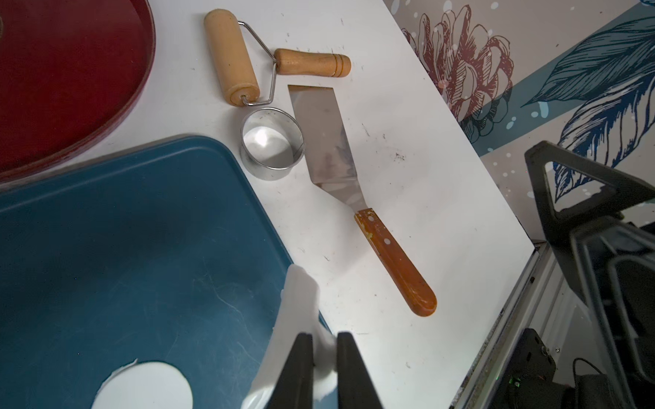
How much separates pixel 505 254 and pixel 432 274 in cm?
18.1

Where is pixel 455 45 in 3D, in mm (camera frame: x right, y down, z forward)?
(256, -297, 493)

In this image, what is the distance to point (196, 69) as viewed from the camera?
28.6 centimetres

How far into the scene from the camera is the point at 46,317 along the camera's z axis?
18.2 cm

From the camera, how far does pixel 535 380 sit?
0.332 meters

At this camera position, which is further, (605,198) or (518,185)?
(518,185)

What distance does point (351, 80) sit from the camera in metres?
0.390

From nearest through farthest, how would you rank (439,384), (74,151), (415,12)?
(74,151)
(439,384)
(415,12)

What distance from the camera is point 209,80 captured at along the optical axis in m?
0.290

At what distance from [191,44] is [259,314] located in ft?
0.976

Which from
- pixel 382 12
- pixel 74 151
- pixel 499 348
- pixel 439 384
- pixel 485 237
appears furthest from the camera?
pixel 382 12

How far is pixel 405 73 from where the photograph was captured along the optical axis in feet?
1.488

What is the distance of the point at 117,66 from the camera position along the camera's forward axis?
24.8cm

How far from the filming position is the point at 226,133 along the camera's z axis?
0.922 ft

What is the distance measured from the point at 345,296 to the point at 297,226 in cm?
9.4

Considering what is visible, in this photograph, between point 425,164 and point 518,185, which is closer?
point 425,164

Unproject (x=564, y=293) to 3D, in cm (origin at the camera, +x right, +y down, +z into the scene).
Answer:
(44.9, 15.7, 47.1)

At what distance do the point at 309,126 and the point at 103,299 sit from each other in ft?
0.864

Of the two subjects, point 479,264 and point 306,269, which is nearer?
point 306,269

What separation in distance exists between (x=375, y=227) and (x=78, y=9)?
0.367 metres

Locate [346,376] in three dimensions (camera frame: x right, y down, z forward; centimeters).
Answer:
(0.6, 4.6, 7.2)

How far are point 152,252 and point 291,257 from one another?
12.8 centimetres

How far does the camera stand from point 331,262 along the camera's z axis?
0.293m
